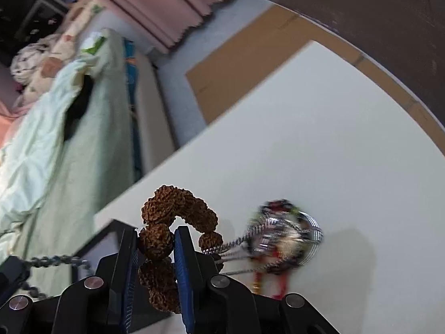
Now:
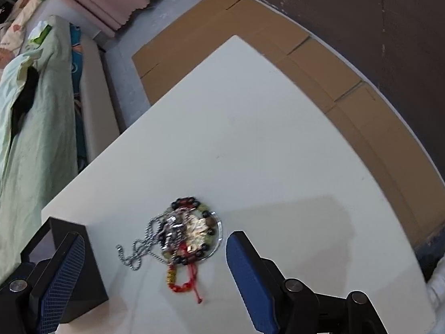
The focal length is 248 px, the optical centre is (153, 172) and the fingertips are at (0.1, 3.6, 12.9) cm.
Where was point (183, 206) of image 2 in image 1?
[274, 209]
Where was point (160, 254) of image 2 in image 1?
[245, 261]
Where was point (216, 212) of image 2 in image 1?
[310, 216]
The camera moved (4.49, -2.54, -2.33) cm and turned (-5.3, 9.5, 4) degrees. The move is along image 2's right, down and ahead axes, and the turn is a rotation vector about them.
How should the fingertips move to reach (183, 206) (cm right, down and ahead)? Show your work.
Match in image 1: (274, 209)
Lens distortion: too large to triangulate
Estimated depth ≈ 23.9 cm
Right of the camera = (x - centre x) * depth / focal length = (183 - 153) * 23.9 / 248 = 2.9 cm
Down from the camera = (y - centre y) * depth / focal length = (206 - 172) * 23.9 / 248 = 3.3 cm
Offset = (right, down, depth) - fingertips = (2.9, 3.3, 23.9) - (0.1, 3.6, 12.9) = (2.8, -0.3, 11.0) cm
Between the fingers? no
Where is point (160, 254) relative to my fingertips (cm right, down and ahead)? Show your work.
Match in image 1: (245, 261)
Lens distortion: too large to triangulate
Estimated depth ≈ 24.3 cm
Right of the camera ≈ 0.7 cm
Down from the camera ≈ 8.3 cm
Offset = (right, down, depth) - fingertips = (0.7, 8.3, 24.3) - (0.1, 3.6, 12.9) = (0.6, 4.7, 11.4) cm
Between the fingers? no
